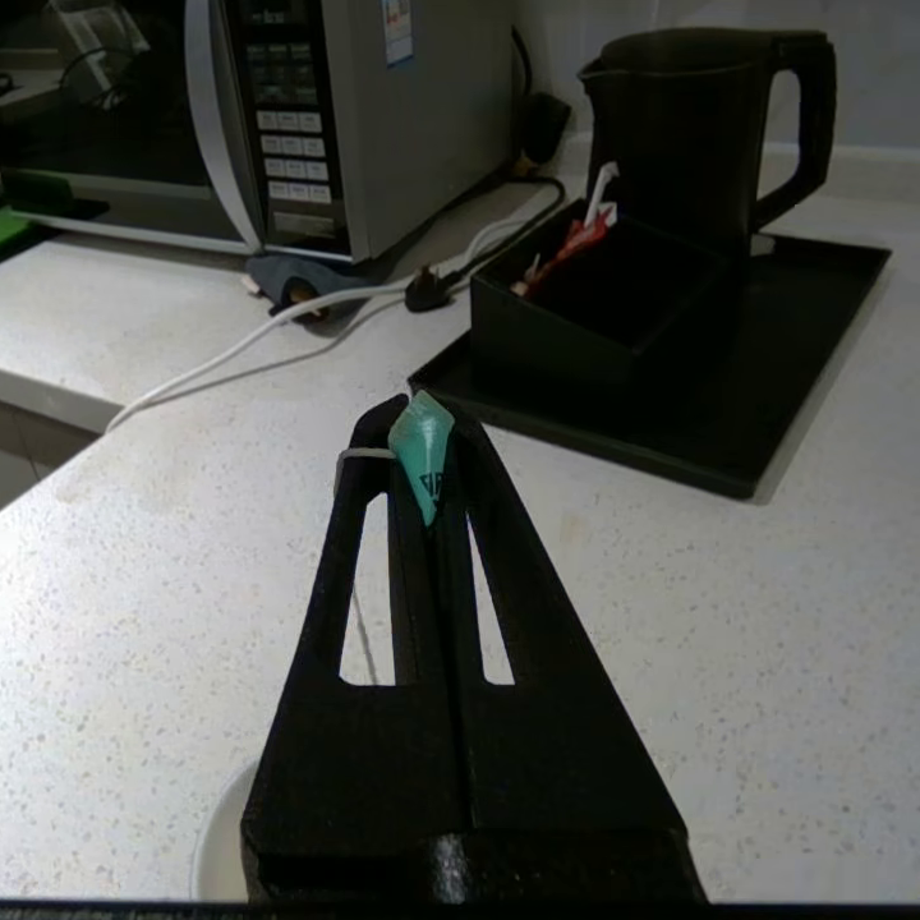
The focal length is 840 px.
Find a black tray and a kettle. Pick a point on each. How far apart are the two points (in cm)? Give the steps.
Black tray: pixel (699, 417), depth: about 54.0 cm
Kettle: pixel (677, 81), depth: about 57.2 cm
Gap in the image plane: about 23.3 cm
Depth gap = 57.2 - 54.0 = 3.2 cm
Straight-line distance = sqrt(gap in the image plane^2 + depth gap^2) = sqrt(23.3^2 + 3.2^2) = 23.5 cm
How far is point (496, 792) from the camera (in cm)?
7.1
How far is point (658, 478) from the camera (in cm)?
51.0
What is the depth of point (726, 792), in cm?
34.6
